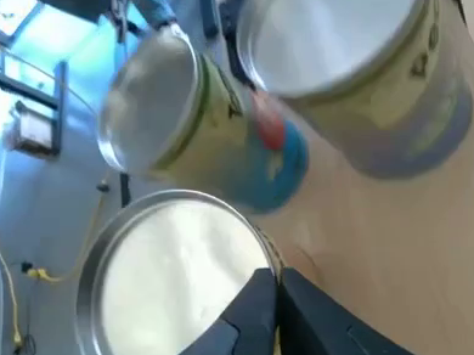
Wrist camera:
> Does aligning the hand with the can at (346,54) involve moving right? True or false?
true
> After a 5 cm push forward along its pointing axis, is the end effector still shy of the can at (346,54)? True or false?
false
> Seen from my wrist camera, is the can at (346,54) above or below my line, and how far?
up: 6.1 cm
